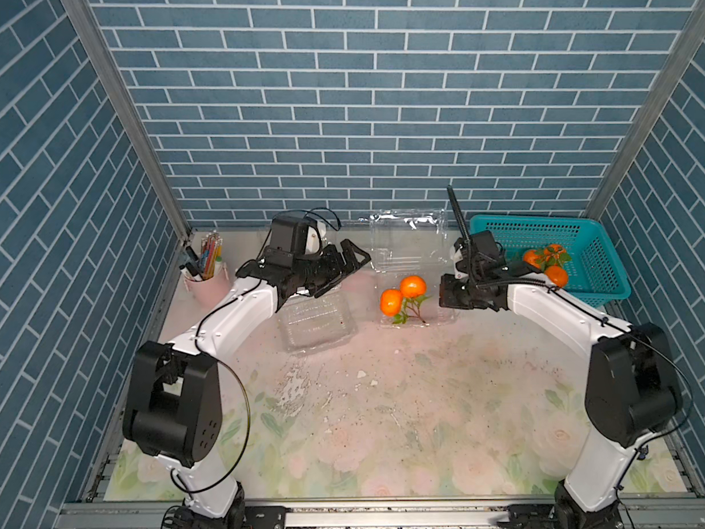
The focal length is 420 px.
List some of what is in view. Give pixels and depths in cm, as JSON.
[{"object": "pink pen cup", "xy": [203, 291], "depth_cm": 100.9}, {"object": "pens in cup", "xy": [200, 266], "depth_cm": 100.1}]
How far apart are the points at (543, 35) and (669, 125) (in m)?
0.359
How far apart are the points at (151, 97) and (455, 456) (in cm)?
101.8
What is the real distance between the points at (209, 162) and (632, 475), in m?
1.180
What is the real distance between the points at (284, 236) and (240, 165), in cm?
49.4
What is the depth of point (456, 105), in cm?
97.3
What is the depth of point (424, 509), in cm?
78.6
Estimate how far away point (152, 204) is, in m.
1.117
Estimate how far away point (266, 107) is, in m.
0.975
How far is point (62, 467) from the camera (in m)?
0.775
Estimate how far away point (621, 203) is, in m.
1.107
